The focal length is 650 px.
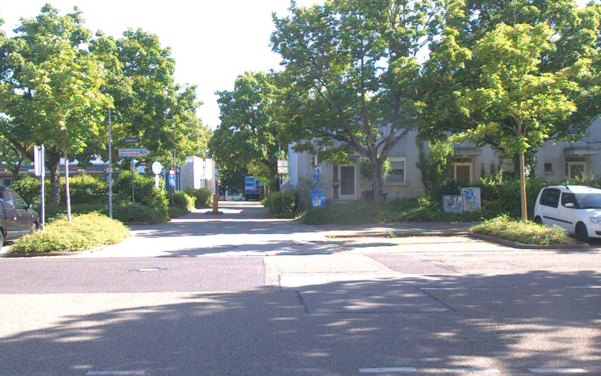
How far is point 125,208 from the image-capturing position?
2641cm

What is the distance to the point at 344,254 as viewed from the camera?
52.1 feet

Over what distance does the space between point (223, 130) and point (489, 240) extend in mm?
43263

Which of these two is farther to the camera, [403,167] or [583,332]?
[403,167]

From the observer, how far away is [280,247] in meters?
18.0

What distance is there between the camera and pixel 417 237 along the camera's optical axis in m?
21.0

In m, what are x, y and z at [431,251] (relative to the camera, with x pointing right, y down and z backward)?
(3.39, 1.57, -16.77)

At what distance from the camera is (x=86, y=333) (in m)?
6.94

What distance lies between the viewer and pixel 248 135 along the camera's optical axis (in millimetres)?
57026

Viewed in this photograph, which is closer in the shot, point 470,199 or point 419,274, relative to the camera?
point 419,274

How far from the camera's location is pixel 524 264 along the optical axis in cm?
1316

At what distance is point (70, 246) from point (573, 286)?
12576 mm

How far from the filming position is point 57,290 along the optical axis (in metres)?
10.0

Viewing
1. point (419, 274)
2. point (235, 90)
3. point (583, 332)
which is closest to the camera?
point (583, 332)

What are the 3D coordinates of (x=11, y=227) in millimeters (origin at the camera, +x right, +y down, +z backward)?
(-8463, 1091, -18694)

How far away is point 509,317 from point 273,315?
2.81m

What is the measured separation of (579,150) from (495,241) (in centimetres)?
2123

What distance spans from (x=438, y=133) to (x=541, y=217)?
13.4 meters

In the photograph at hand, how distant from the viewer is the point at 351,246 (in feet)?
59.9

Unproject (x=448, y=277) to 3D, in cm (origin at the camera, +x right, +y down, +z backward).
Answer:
(254, 146, -1115)

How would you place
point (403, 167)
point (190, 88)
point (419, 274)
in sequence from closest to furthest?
point (419, 274)
point (403, 167)
point (190, 88)

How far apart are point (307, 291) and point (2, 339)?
4.38 metres

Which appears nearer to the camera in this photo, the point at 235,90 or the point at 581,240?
the point at 581,240
